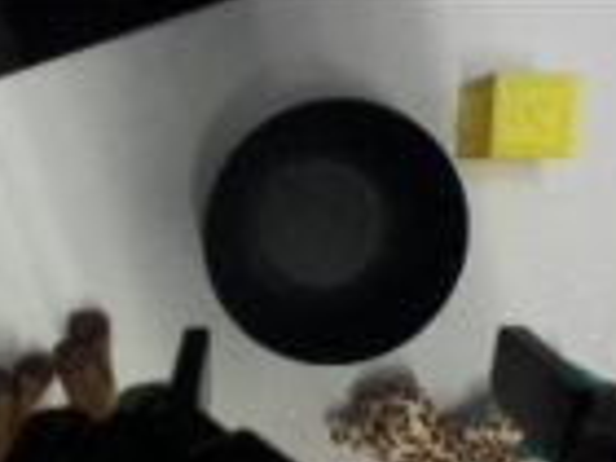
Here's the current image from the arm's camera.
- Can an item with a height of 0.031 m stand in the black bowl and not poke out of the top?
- yes
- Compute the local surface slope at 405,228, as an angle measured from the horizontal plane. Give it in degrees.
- approximately 53°
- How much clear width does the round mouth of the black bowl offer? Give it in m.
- approximately 0.166 m
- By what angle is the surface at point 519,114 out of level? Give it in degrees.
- approximately 5°
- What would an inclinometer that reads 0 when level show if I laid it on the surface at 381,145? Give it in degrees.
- approximately 63°
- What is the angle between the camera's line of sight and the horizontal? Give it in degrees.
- approximately 80°
